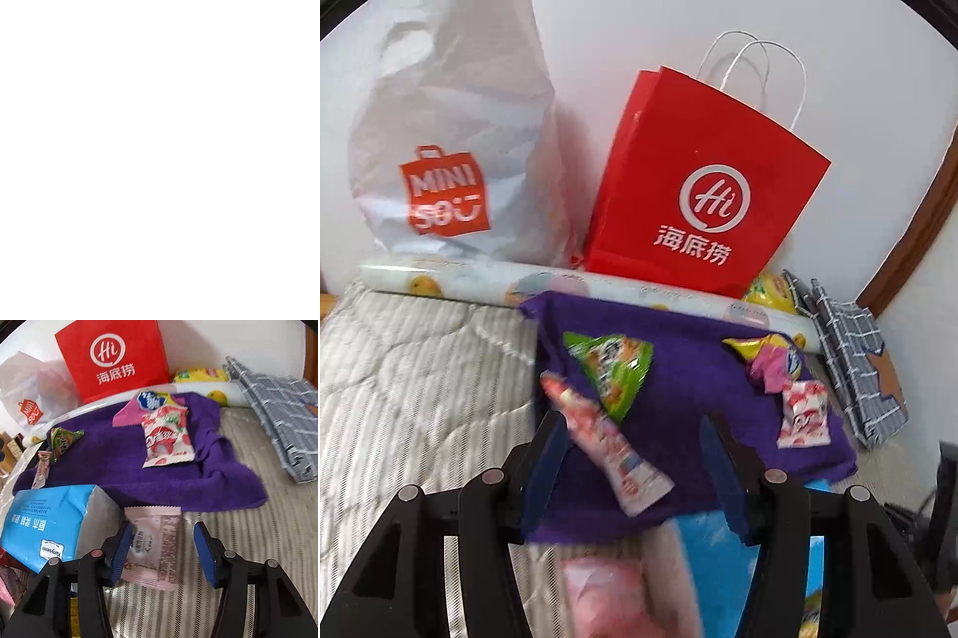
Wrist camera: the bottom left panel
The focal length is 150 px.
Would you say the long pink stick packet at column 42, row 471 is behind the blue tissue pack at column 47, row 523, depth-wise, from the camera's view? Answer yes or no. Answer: yes
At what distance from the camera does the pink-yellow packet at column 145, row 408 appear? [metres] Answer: 0.187 m
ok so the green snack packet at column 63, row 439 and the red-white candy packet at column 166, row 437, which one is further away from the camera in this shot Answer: the green snack packet
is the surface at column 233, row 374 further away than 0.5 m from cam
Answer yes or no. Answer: no
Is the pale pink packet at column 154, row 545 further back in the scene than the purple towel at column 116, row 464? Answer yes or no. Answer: no
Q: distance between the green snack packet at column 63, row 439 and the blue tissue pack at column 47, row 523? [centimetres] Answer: 20.2 cm
